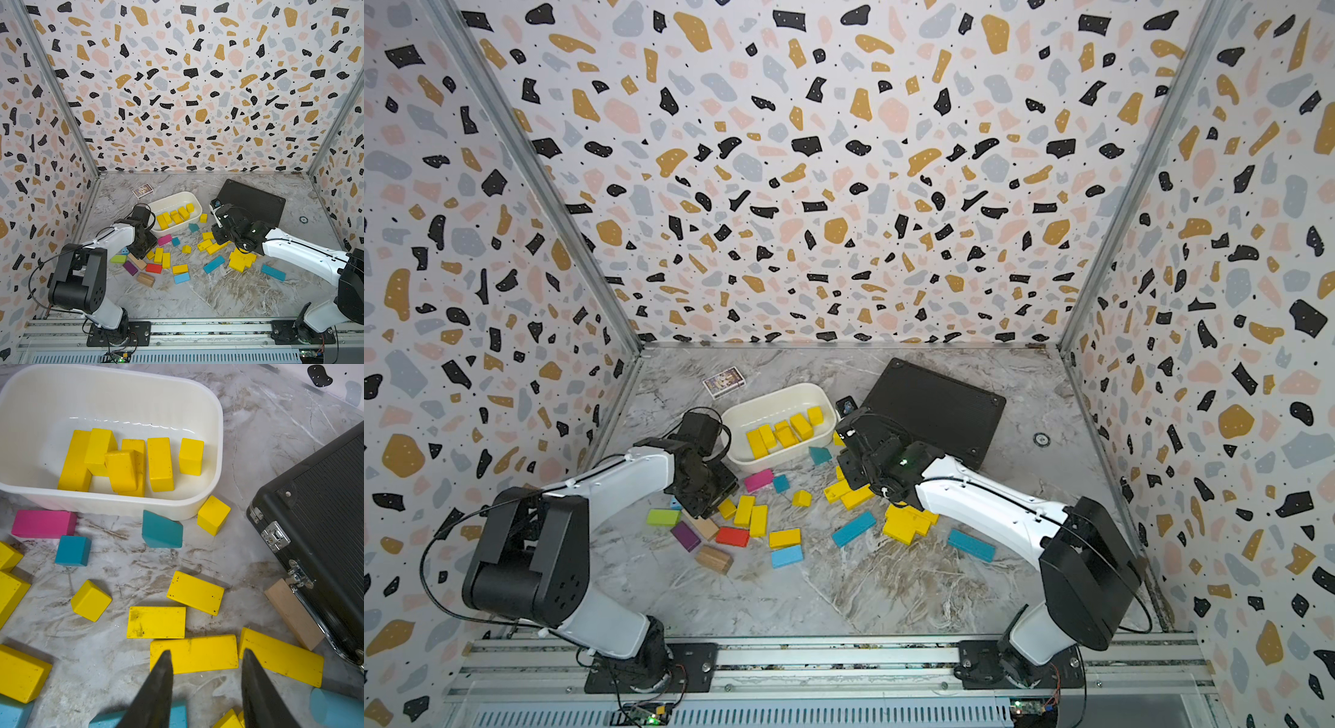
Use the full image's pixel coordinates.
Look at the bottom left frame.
Lateral offset, tool tip to the tan block @ x=292, y=613?
Options: right by 9.6 cm | left by 9.6 cm
Answer:
right by 9.6 cm
What left-right shift would put the TCP in line with the flat yellow bar @ x=195, y=652?
Answer:
Left by 1.5 cm.
What's the remaining forward stroke to the flat yellow bar @ x=195, y=652?
Options: 8.1 cm | 3.8 cm
Answer:
8.1 cm
Going 27 cm along the direction the fingers point: short of the tan block @ x=292, y=613 still?
Options: No | Yes
Answer:
No
